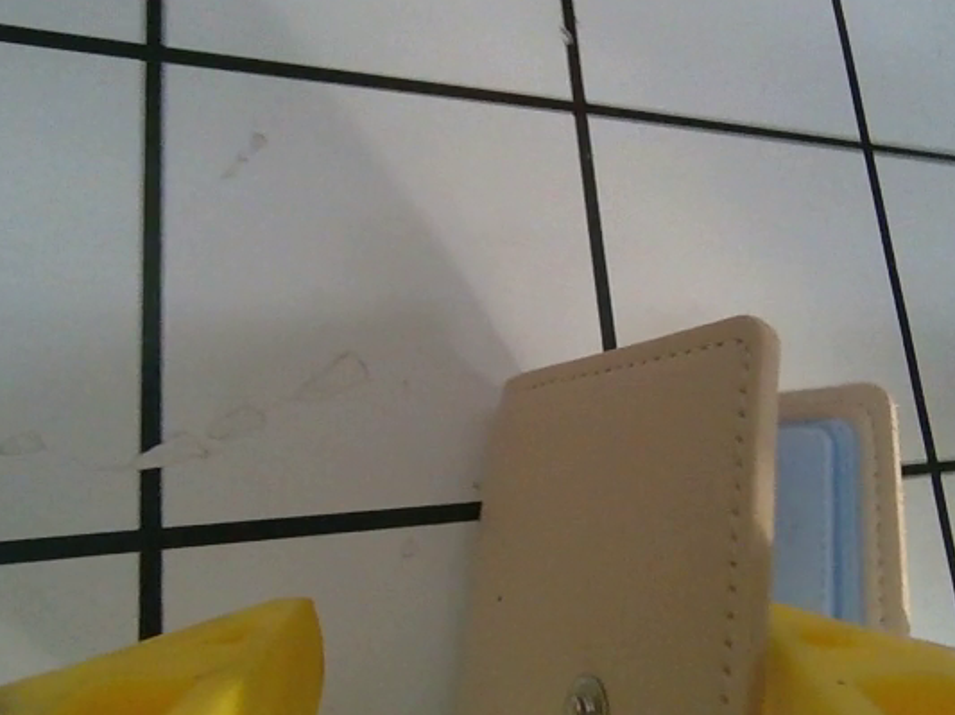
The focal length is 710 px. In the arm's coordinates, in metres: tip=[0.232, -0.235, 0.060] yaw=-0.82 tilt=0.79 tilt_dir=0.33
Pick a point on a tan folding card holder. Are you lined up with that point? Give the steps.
Tan folding card holder: pixel (617, 633)
Where the gripper would land if it went straight down: (419, 608)
Offset right in the image ≈ 0.013 m
Offset up in the image ≈ 0.000 m
Image right, in the arm's axes = (cos(yaw), sin(yaw)) = (cos(-0.82), sin(-0.82)) = (0.682, -0.731)
Image up, in the arm's axes = (-sin(yaw), cos(yaw)) = (0.731, 0.682)
Move = offset right × image right + offset up × image up = 0.013 × (0.682, -0.731) + 0.000 × (0.731, 0.682) = (0.009, -0.010) m
New position = tip + move = (0.232, -0.235) + (0.009, -0.010) = (0.241, -0.245) m
Length of the move = √(0.009² + (-0.010)²) = 0.013 m
Lined up (within 0.02 m)? 0.013 < 0.02, so yes
